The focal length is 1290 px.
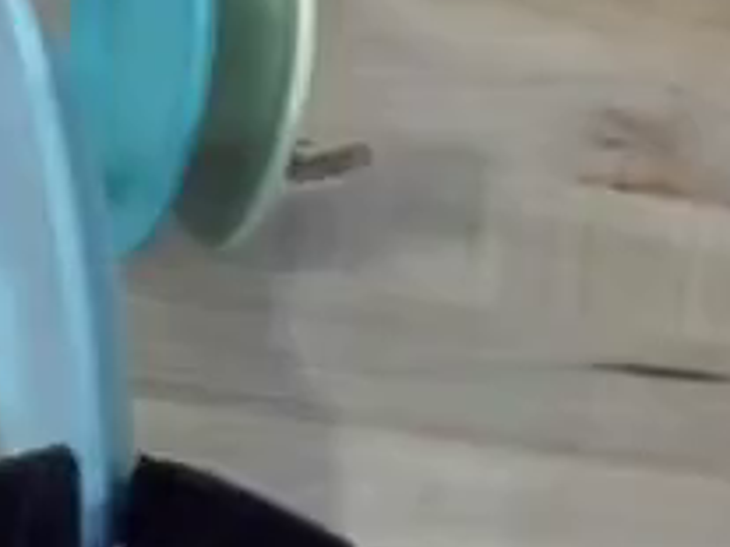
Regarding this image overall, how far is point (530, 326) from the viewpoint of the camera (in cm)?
45.2

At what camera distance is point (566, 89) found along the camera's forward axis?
45.5 cm

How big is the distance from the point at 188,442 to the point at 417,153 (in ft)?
0.40

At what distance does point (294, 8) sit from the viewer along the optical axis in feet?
0.99

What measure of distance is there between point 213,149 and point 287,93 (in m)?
0.04

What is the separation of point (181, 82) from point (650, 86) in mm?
211

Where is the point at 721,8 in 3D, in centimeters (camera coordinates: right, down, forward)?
(11.4, -8.6, 47.1)

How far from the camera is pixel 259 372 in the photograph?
1.387 ft

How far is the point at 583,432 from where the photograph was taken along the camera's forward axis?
459 mm

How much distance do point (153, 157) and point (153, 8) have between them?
3.7 centimetres

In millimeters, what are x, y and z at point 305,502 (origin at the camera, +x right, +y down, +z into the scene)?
(-20, 76, 429)

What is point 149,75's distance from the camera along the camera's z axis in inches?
12.65

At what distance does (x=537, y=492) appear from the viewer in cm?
45.4

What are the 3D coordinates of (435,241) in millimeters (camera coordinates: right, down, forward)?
(22, -10, 441)

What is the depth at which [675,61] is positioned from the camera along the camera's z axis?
46.7 centimetres

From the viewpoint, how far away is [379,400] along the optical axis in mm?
436

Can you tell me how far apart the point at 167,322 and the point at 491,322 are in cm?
10.9

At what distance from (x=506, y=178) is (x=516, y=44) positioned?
43 mm
